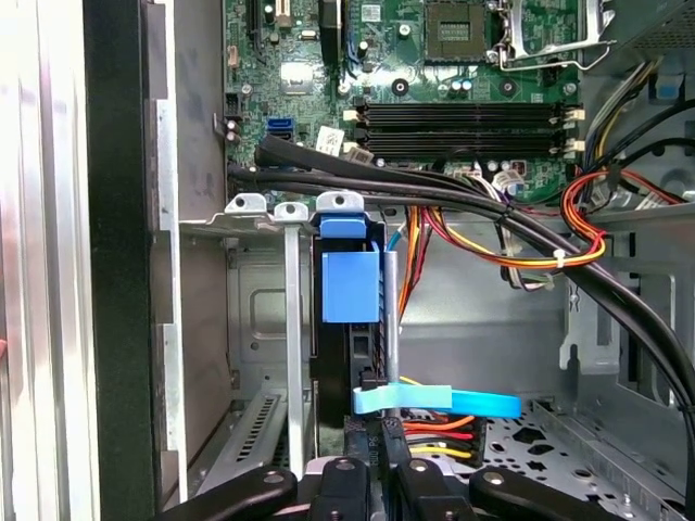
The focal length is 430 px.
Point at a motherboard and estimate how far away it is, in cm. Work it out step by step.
Location: (396, 80)
Edges: (226, 100), (578, 100)
Apparent size = 578 - 226 = 352 px
Real size ≈ 24.2 cm
Distance = focal length * real size / apparent size = 430 * 24.2 / 352 = 29.6 cm
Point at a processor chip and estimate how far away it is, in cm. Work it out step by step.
Location: (454, 26)
Edges: (425, 32), (484, 32)
Apparent size = 484 - 425 = 59 px
Real size ≈ 4.1 cm
Distance = focal length * real size / apparent size = 430 * 4.1 / 59 = 29.9 cm
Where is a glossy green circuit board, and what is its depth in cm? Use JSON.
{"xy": [283, 80], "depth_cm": 29.1}
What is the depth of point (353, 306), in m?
0.157
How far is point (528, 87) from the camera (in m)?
0.295
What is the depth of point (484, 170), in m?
0.287
